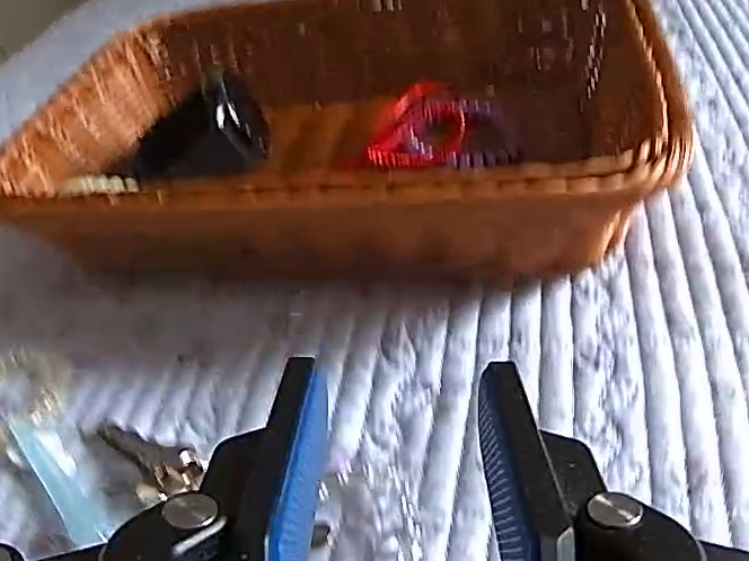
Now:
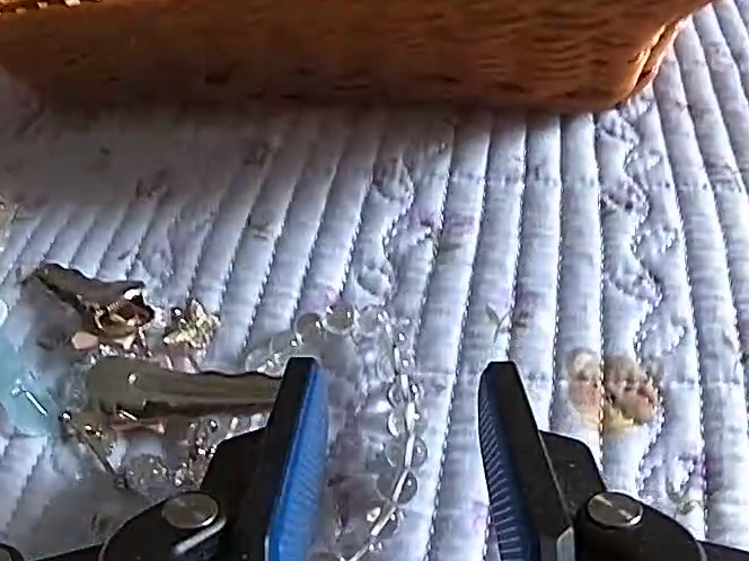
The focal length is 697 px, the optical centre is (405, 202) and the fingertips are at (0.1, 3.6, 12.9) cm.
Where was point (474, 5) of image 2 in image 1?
[458, 211]
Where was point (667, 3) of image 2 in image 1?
[623, 199]
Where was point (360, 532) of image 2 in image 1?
out of view
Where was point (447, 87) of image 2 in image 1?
[441, 264]
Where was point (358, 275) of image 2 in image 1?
[371, 434]
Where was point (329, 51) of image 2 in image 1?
[339, 240]
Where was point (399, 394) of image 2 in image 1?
[406, 535]
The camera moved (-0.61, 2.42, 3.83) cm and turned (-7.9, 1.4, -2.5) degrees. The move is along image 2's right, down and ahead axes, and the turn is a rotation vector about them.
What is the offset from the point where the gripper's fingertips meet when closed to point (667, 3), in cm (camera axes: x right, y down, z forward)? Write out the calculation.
Same point in image 1: (623, 199)
Lens distortion: too large to triangulate
Depth ≈ 15.4 cm
Right of the camera ≈ 6.3 cm
Down from the camera ≈ -4.8 cm
From the fingertips = (right, down, depth) − fingertips = (6.3, -4.8, 15.4) − (0.1, 3.6, 12.9) = (6.2, -8.4, 2.5) cm
Is that point where the fingertips would close? no
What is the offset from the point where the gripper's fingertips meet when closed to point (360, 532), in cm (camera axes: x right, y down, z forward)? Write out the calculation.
Same point in image 1: out of view, so can't triangulate
Depth ≈ 12.9 cm
Right of the camera ≈ -0.9 cm
Down from the camera ≈ 6.7 cm
From the fingertips = (right, down, depth) − fingertips = (-0.9, 6.7, 12.9) − (0.1, 3.6, 12.9) = (-1.0, 3.1, 0.0) cm
Is that point where the fingertips would close? no
